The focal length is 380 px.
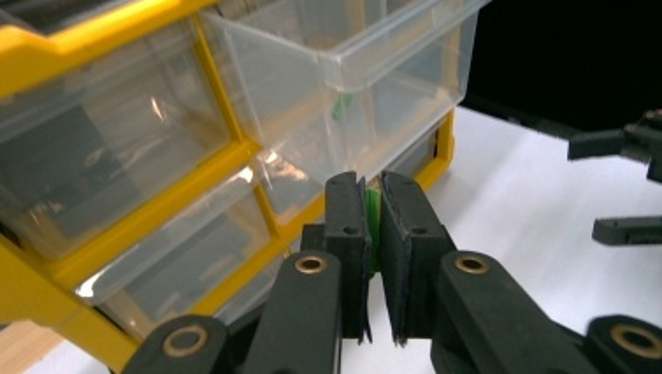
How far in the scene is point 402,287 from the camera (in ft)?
0.263

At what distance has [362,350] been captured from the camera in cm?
34.9

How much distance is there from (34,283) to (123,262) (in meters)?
0.040

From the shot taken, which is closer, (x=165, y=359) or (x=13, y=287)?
(x=165, y=359)

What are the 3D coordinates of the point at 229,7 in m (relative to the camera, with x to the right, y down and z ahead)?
(-0.052, -0.091, 0.192)

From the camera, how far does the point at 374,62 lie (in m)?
0.142

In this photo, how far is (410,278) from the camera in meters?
0.079

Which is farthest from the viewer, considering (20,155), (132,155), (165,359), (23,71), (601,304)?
(601,304)

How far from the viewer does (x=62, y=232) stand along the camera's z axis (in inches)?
7.20

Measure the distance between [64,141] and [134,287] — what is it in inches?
3.86

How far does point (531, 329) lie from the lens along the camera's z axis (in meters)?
0.055

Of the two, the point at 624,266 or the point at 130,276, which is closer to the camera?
the point at 130,276

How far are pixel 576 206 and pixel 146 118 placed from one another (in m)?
0.439

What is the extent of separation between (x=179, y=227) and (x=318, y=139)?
103mm

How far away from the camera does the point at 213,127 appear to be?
0.220m

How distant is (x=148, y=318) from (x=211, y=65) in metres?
0.164

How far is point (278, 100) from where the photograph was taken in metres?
0.177

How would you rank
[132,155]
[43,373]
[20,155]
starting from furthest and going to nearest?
[43,373]
[132,155]
[20,155]

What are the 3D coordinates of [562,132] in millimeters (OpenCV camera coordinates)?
(802, -189, 1311)

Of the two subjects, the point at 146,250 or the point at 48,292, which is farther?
the point at 146,250

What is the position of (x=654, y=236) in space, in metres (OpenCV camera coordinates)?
(0.218, 0.033, 0.255)

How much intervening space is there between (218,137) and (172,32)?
6.8 cm

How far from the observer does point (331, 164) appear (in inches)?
7.15
